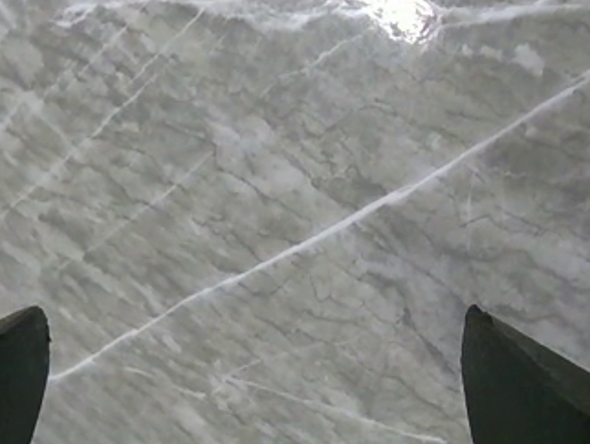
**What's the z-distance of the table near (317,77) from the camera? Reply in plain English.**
The table near (317,77) appears at a camera distance of 214 mm.

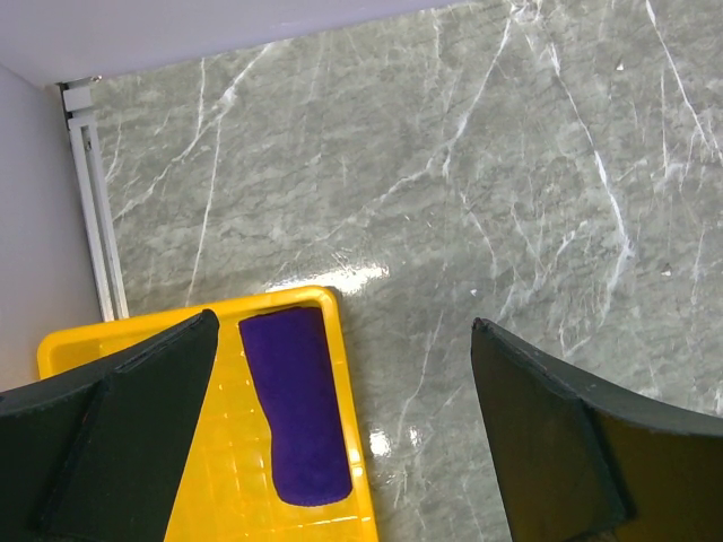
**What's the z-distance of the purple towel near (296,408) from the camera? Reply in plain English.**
The purple towel near (296,408) appears at a camera distance of 352 mm.

